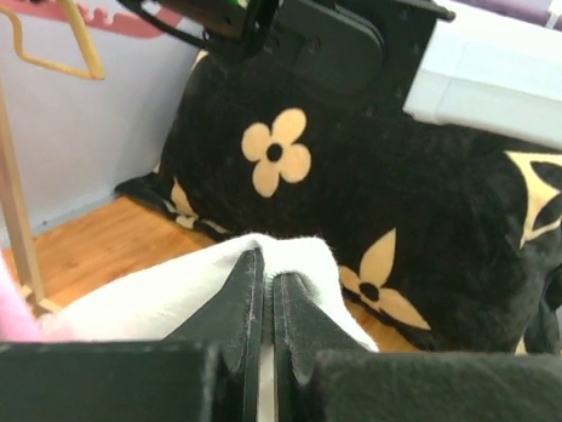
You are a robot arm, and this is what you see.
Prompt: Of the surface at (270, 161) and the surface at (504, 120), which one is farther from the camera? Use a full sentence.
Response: Of the pair the surface at (504, 120) and the surface at (270, 161), the one farther out is the surface at (270, 161).

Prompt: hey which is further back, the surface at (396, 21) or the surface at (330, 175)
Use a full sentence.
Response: When the surface at (396, 21) and the surface at (330, 175) are compared by camera distance, the farther is the surface at (330, 175).

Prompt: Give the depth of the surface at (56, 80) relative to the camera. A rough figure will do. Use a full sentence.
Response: In camera coordinates, the surface at (56, 80) has a depth of 653 millimetres.

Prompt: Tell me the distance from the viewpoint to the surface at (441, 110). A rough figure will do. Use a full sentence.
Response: From the lens, the surface at (441, 110) is about 242 millimetres away.

